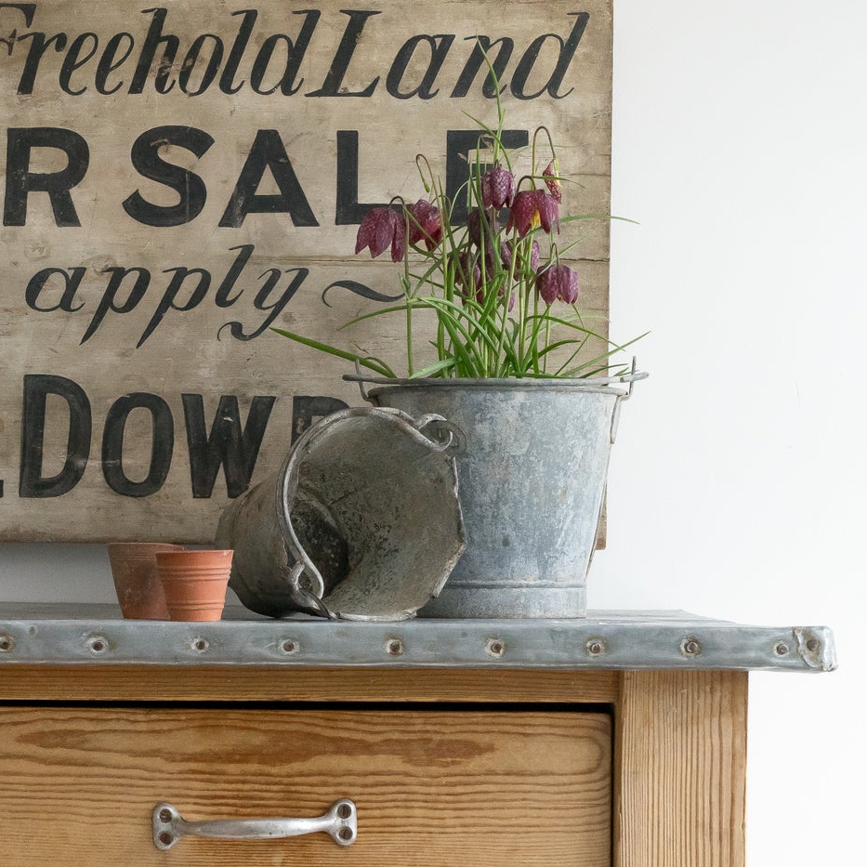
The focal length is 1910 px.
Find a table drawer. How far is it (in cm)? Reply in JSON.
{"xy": [111, 771], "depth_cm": 140.0}
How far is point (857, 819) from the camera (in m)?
1.89
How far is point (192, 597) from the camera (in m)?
1.46
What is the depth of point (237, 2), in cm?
184.0
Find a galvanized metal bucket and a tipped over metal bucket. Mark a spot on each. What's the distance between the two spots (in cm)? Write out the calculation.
Galvanized metal bucket: pixel (520, 488), depth ≈ 152.9 cm
Tipped over metal bucket: pixel (351, 520), depth ≈ 157.7 cm
Gap across the image ≈ 13.5 cm
Depth gap = 157.7 - 152.9 = 4.8 cm
Straight-line distance = sqrt(gap across the image^2 + depth gap^2) = sqrt(13.5^2 + 4.8^2) = 14.3 cm
